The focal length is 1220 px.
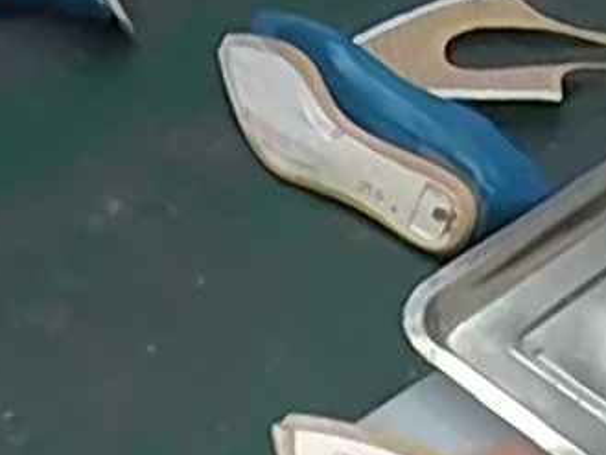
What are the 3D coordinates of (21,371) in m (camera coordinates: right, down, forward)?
(-0.170, 0.087, 0.748)

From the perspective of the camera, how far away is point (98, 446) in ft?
2.281

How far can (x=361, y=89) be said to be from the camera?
852 mm

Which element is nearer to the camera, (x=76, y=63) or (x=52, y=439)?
(x=52, y=439)

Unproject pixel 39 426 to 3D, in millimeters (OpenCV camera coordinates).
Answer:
(-151, 114, 711)

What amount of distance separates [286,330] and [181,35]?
366 mm

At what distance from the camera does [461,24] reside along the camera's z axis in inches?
39.93

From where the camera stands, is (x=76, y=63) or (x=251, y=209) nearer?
(x=251, y=209)

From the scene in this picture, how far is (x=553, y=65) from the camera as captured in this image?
96.6 centimetres

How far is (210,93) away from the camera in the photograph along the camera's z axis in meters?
0.967

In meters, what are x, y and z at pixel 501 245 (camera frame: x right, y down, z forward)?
(0.117, 0.011, 0.719)

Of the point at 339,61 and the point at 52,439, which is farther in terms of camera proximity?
the point at 339,61

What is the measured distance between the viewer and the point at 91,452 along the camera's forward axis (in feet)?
2.272

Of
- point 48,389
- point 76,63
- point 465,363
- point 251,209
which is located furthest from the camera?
point 76,63

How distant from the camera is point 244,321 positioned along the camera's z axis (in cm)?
76.9

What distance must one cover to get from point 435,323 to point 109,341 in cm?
21.2

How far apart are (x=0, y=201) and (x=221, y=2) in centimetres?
29.6

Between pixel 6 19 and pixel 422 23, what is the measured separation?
361 millimetres

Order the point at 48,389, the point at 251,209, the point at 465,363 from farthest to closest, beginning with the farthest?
the point at 251,209 > the point at 48,389 > the point at 465,363

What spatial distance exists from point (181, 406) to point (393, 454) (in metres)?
0.164

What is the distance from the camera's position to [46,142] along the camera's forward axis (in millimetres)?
945

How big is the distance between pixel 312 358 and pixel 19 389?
6.91 inches

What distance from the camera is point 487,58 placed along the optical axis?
3.221ft
